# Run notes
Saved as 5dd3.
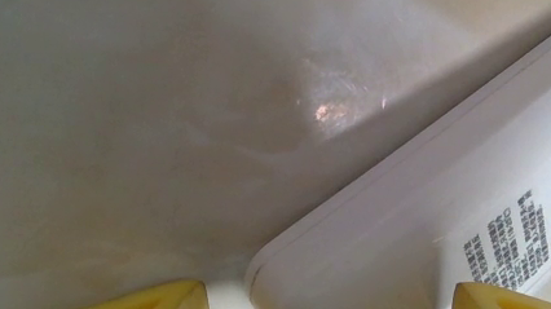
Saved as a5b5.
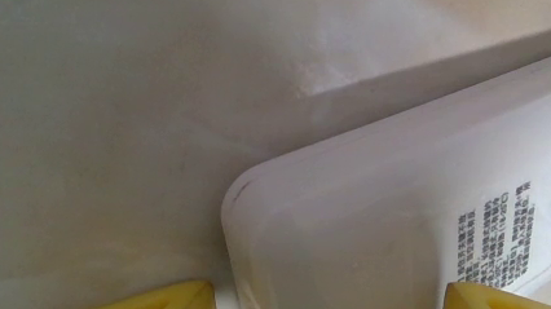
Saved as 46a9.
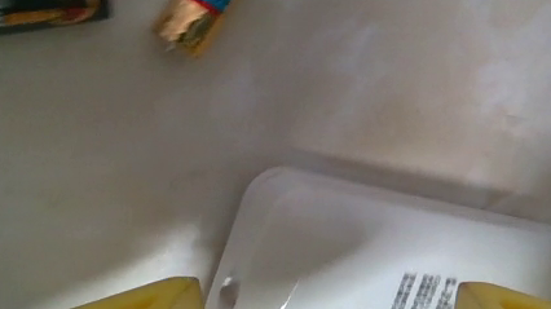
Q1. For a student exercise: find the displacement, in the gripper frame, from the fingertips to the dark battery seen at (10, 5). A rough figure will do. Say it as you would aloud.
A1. Five centimetres to the left, five centimetres up, one centimetre forward.

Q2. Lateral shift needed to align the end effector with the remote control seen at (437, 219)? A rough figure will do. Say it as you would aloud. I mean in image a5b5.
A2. Two centimetres to the right.

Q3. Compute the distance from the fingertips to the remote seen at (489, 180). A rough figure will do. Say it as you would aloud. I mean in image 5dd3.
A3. Four centimetres.

